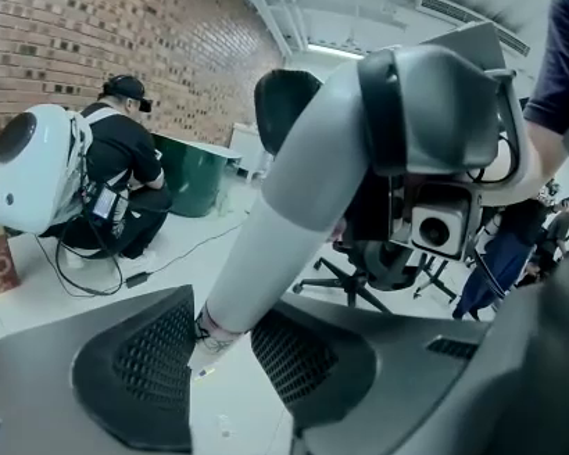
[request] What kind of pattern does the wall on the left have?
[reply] Rows of bricks in mixed tones
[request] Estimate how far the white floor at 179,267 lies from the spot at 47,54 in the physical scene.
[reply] 141.5 centimeters
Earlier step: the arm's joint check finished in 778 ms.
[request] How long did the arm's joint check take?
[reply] The arm's joint check took 778 ms.
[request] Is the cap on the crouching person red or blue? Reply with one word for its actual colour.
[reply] Black
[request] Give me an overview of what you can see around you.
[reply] A grey and white robot arm with a camera unit fills the middle of the view, with dark textured gripper pads at the bottom. On the left, a person wearing a white, rounded backpack-like device crouches near a green container. Behind them are a pale floor and wheeled chair bases, with other people partly visible on the right.
